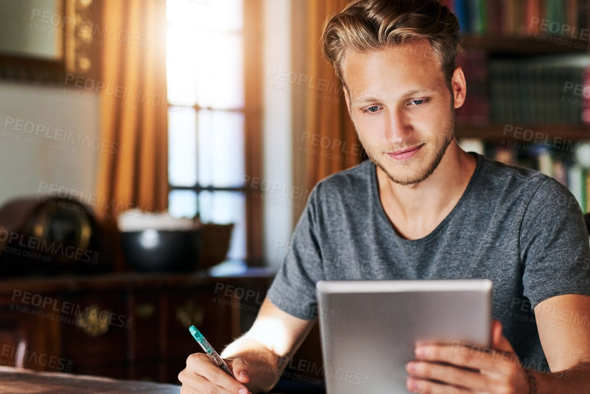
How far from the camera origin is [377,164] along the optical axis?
1734mm

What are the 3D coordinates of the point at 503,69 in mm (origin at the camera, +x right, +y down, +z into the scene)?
(1000, -613, 4450)

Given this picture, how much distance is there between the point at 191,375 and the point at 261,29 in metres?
3.12

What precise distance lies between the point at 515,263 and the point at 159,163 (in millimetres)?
2259

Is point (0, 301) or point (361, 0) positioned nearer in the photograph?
point (361, 0)

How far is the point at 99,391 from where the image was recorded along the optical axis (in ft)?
4.99

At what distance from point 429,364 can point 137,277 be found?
202cm

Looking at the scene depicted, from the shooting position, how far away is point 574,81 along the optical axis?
14.7 ft

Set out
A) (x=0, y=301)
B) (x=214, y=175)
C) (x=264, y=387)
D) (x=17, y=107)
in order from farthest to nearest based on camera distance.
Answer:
(x=214, y=175)
(x=17, y=107)
(x=0, y=301)
(x=264, y=387)

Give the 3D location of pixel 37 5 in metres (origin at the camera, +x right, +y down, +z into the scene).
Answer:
(-0.91, -0.68, 3.30)

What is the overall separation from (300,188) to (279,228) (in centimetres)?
21

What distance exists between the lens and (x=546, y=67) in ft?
14.7

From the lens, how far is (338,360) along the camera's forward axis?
1.05 meters

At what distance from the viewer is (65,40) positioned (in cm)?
338

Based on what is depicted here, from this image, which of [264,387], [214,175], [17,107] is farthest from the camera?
[214,175]

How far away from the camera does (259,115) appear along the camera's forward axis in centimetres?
432

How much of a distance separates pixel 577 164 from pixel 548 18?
0.72 m

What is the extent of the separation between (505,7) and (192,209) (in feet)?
6.03

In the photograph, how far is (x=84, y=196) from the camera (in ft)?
11.3

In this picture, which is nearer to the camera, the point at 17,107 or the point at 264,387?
the point at 264,387

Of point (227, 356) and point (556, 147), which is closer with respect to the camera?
point (227, 356)

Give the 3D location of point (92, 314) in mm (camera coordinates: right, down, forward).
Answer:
(-605, 350, 2774)

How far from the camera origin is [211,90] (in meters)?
4.13
